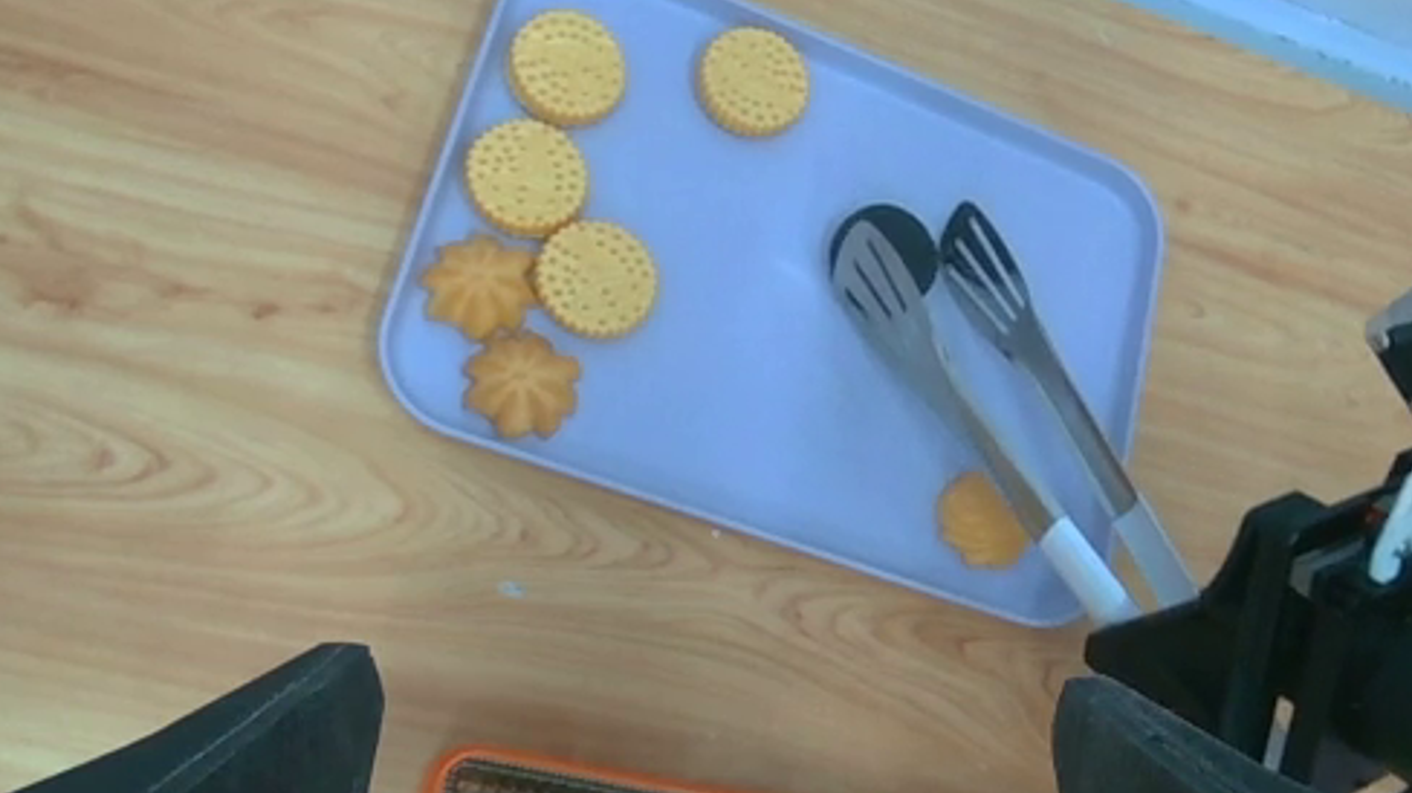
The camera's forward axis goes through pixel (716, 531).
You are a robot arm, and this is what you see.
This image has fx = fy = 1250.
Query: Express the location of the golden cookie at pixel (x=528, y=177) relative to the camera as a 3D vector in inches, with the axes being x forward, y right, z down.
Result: (19.1, -2.9, -5.4)
